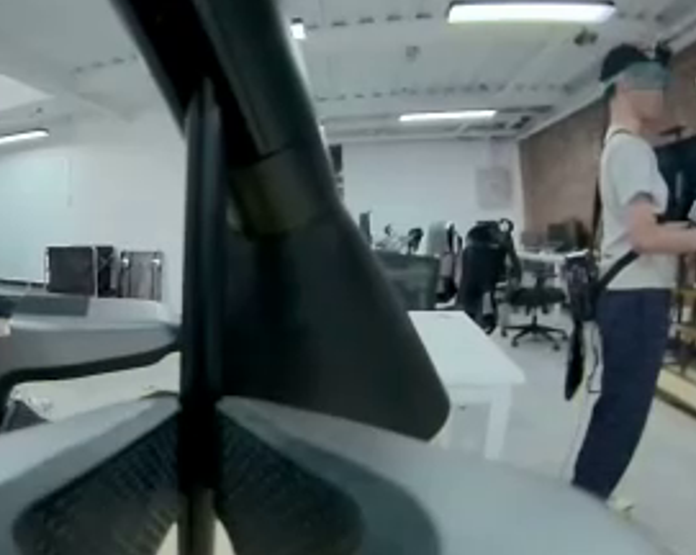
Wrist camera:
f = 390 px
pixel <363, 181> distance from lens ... 538 cm
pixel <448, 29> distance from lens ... 307 cm
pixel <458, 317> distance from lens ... 174 cm
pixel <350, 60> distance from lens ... 367 cm
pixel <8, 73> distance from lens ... 214 cm
